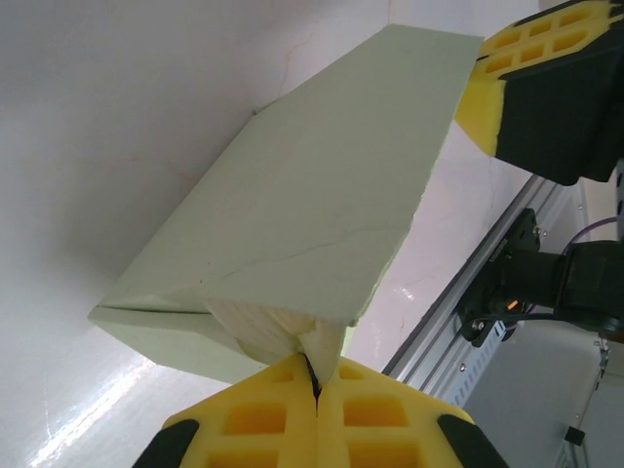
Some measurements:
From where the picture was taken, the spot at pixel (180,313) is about 13 centimetres away.
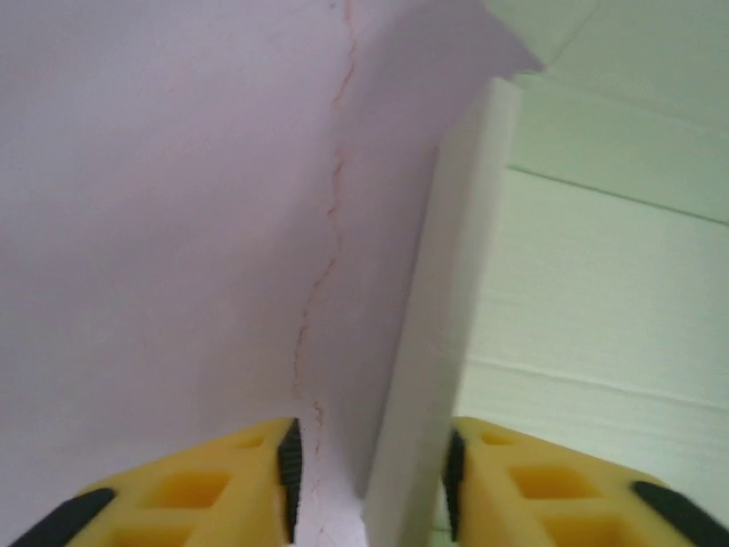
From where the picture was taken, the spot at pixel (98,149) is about 11 centimetres away.
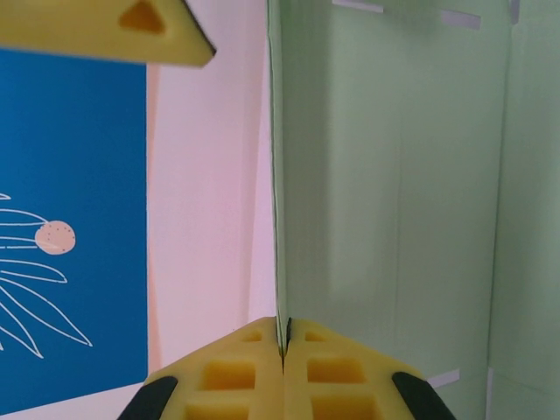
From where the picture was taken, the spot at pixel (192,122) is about 39 centimetres away.
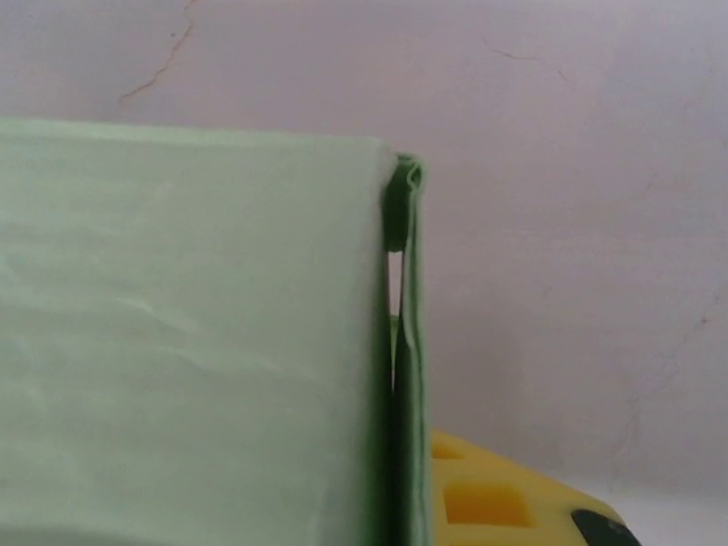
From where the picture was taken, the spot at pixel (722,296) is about 12 centimetres away.
